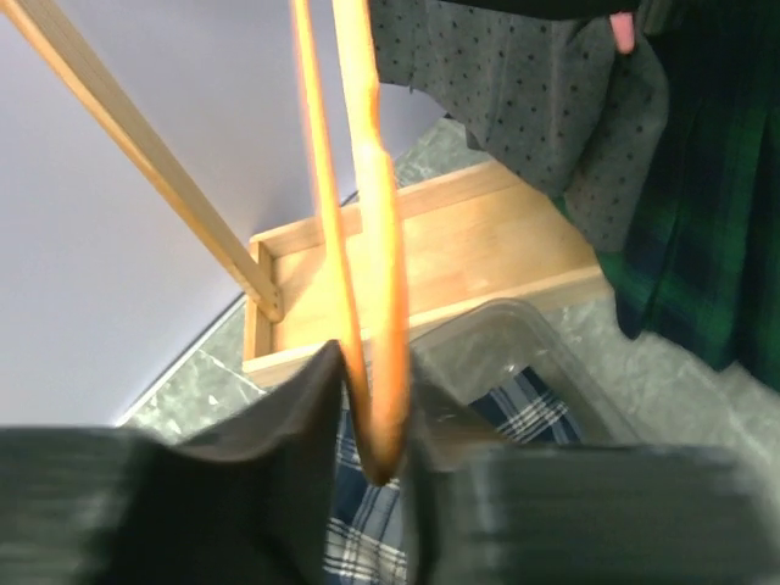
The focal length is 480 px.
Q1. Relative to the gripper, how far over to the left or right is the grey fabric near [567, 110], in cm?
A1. Right 12.5 centimeters.

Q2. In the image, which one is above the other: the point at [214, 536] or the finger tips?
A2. The finger tips.

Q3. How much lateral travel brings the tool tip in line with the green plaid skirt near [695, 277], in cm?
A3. Right 27.3 centimeters.

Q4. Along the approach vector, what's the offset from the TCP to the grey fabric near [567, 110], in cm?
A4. Approximately 22.4 centimeters.

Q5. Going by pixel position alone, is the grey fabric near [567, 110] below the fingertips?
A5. No.

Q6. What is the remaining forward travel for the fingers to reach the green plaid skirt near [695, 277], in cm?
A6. Approximately 19.9 centimeters.

